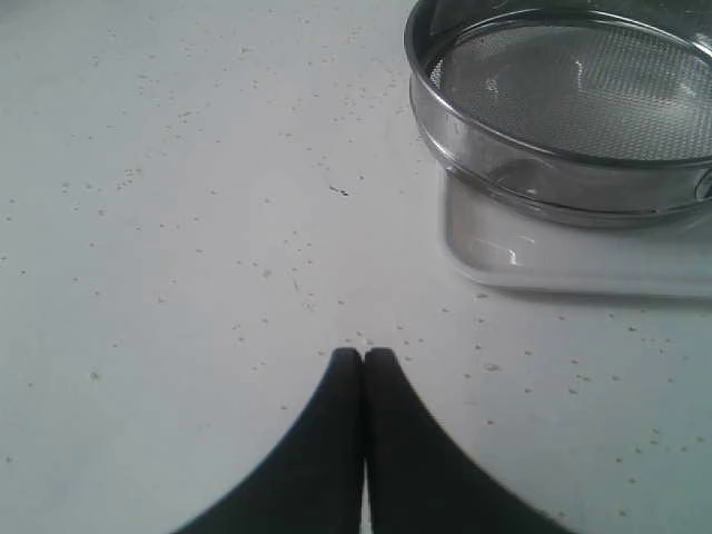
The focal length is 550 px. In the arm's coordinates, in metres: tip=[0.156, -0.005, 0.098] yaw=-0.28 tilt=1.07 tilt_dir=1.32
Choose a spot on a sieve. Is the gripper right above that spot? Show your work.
Sieve: at (579, 100)
Going straight down, the gripper lands at: (372, 526)
Error right in the image ≈ 0.130 m
Error up in the image ≈ 0.229 m
Image right, in the arm's axes = (cos(yaw), sin(yaw)) = (cos(-0.28), sin(-0.28)) = (0.961, -0.276)
Image up, in the arm's axes = (-sin(yaw), cos(yaw)) = (0.276, 0.961)
Move = error right · image right + error up · image up = 0.130 · (0.961, -0.276) + 0.229 · (0.276, 0.961) = (0.188, 0.184) m
Goal = tip + move = (0.156, -0.005) + (0.188, 0.184) = (0.344, 0.179) m
Length of the move = √(0.188² + 0.184²) = 0.263 m
Lined up (within 0.02 m)? 0.263 ≥ 0.02, so no
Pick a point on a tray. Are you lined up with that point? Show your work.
Tray: at (556, 268)
Going straight down, the gripper lands at: (372, 526)
Error right in the image ≈ 0.093 m
Error up in the image ≈ 0.114 m
Image right, in the arm's axes = (cos(yaw), sin(yaw)) = (cos(-0.28), sin(-0.28)) = (0.961, -0.276)
Image up, in the arm's axes = (-sin(yaw), cos(yaw)) = (0.276, 0.961)
Move = error right · image right + error up · image up = 0.093 · (0.961, -0.276) + 0.114 · (0.276, 0.961) = (0.121, 0.084) m
Goal = tip + move = (0.156, -0.005) + (0.121, 0.084) = (0.277, 0.079) m
Length of the move = √(0.121² + 0.084²) = 0.147 m
Lined up (within 0.02 m)? 0.147 ≥ 0.02, so no
